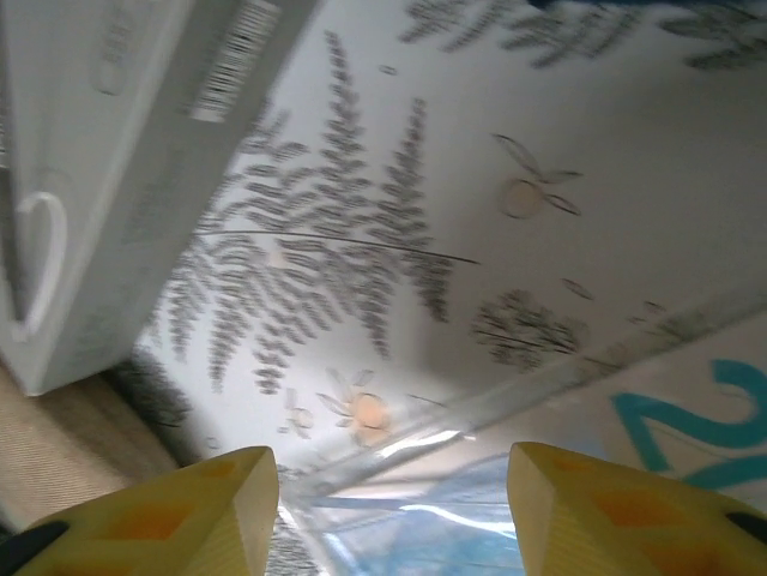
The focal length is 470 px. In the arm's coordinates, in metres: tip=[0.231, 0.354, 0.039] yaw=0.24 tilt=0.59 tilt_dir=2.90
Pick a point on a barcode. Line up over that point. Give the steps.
Barcode: pixel (246, 54)
Where the gripper would land: (441, 418)
Gap right in the picture ≈ -0.041 m
Gap up in the picture ≈ 0.086 m
Picture right, in the arm's axes = (cos(yaw), sin(yaw)) = (cos(0.24), sin(0.24)) = (0.971, 0.238)
Picture up, in the arm's axes = (-sin(yaw), cos(yaw)) = (-0.238, 0.971)
Move = gap right × picture right + gap up × picture up = -0.041 × (0.971, 0.238) + 0.086 × (-0.238, 0.971) = (-0.060, 0.074) m
Target = tip + move = (0.231, 0.354) + (-0.060, 0.074) = (0.171, 0.428) m
Length of the move = √((-0.060)² + 0.074²) = 0.095 m
Lined up before the move (within 0.02 m)? 0.095 ≥ 0.02, so no
